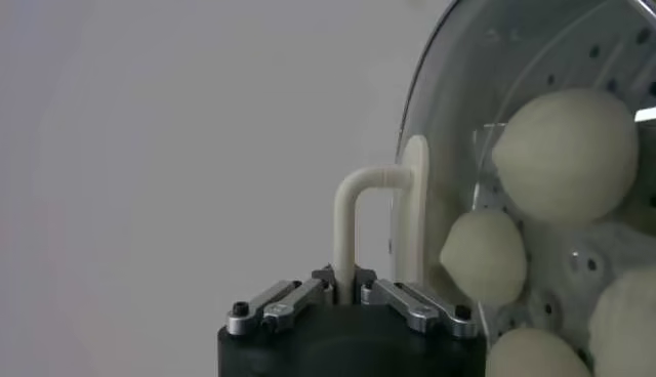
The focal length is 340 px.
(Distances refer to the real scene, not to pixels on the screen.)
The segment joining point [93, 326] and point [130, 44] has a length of 422 mm.
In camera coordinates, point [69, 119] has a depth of 491 mm.
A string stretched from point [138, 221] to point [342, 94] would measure 359 mm.
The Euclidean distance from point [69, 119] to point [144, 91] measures 117 mm.
